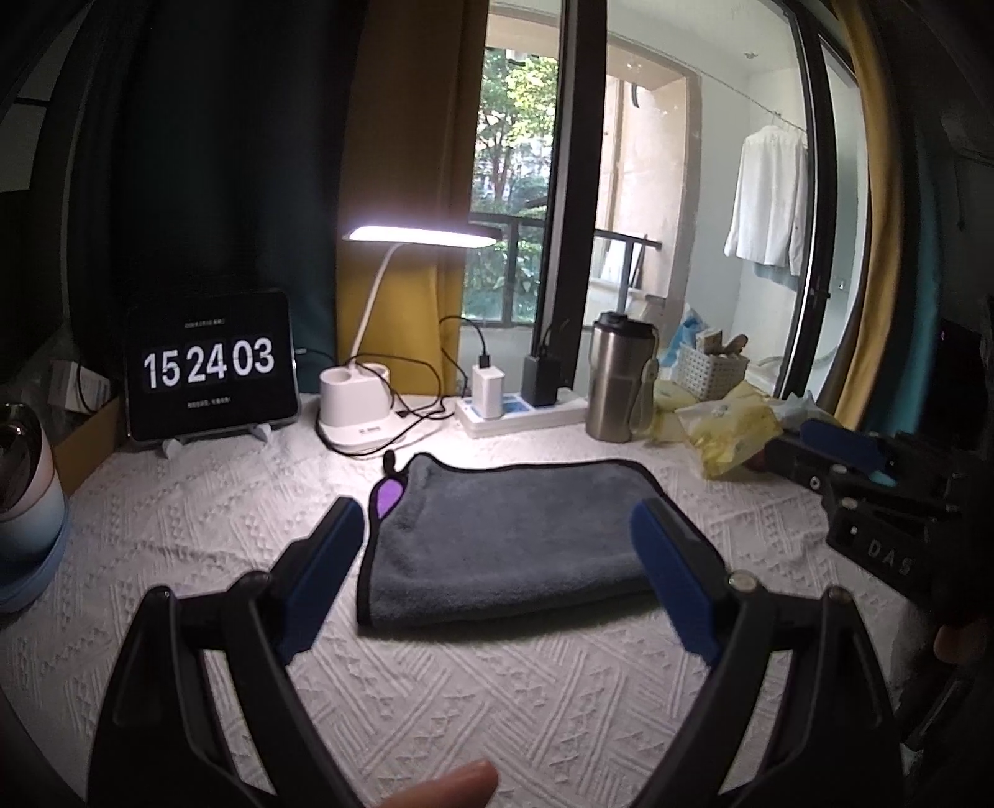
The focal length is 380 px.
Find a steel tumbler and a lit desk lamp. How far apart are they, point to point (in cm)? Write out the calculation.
Steel tumbler: pixel (619, 385), depth ≈ 46.4 cm
Lit desk lamp: pixel (358, 404), depth ≈ 45.3 cm
Offset across the image ≈ 32.7 cm
Depth offset = 46.4 - 45.3 = 1.1 cm
Straight-line distance = √(offset across the image² + depth offset²) = √(32.7² + 1.1²) = 32.7 cm
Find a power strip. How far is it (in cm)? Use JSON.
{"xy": [522, 410], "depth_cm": 51.5}
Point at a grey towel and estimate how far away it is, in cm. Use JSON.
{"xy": [516, 535], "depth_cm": 31.3}
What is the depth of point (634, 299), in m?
2.28
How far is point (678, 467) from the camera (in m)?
0.44
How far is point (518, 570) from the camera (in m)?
0.27
